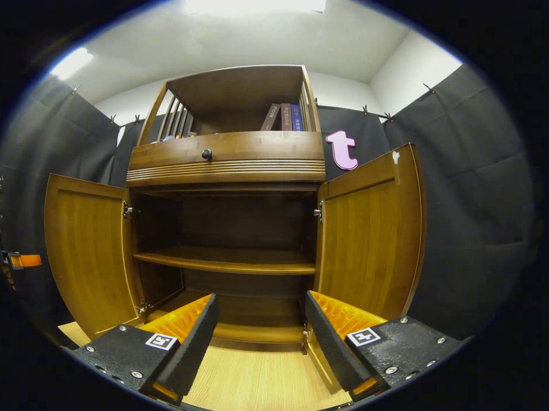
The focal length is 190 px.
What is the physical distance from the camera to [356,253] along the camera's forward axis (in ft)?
0.76

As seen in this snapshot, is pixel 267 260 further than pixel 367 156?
No

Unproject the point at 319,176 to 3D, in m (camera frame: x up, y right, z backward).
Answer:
(0.069, 0.095, -0.372)

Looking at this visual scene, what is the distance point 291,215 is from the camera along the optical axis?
0.77 m

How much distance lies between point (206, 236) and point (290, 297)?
509mm

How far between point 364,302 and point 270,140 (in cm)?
37.3

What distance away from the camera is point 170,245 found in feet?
2.02

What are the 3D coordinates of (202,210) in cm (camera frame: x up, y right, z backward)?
(-2.3, -30.6, -73.2)

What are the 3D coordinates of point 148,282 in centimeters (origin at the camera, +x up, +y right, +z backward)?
(-28.5, -40.3, -44.3)

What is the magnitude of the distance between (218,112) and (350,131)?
0.81 metres

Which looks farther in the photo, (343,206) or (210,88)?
(210,88)

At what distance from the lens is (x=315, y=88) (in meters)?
1.36

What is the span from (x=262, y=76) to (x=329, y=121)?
0.59 meters

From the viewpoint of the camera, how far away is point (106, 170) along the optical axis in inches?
28.58

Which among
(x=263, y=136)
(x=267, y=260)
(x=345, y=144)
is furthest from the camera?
(x=345, y=144)

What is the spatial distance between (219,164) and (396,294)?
37.4 cm

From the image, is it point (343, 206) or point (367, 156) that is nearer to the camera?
point (343, 206)

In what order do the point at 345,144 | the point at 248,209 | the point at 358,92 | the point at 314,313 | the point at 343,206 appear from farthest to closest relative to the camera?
the point at 358,92
the point at 345,144
the point at 248,209
the point at 343,206
the point at 314,313

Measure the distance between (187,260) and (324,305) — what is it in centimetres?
43.5

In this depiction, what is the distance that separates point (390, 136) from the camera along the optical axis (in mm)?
1070

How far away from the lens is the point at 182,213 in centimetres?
71.5

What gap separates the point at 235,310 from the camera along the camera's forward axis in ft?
1.98

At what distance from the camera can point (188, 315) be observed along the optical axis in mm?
95
